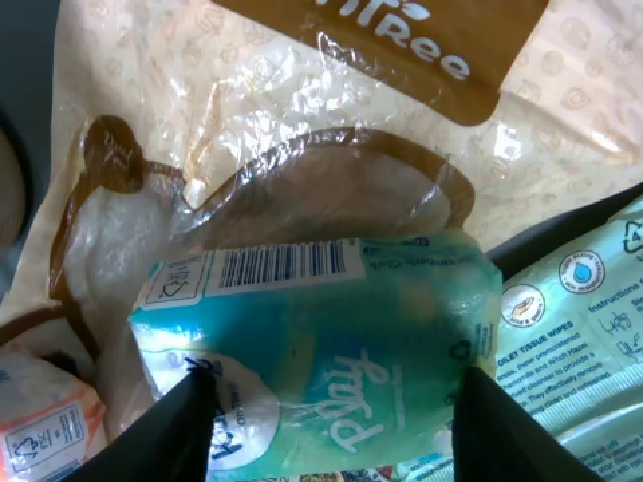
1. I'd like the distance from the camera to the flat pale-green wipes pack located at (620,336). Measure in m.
around 0.116 m
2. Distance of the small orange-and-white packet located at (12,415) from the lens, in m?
around 0.109 m
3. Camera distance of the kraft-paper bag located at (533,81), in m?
around 0.096 m
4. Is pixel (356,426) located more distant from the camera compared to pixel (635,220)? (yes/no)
no
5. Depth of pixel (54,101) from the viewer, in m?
around 0.124 m
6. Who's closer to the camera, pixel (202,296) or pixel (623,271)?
pixel (202,296)
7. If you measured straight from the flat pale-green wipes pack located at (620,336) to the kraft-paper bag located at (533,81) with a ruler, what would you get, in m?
around 0.073 m
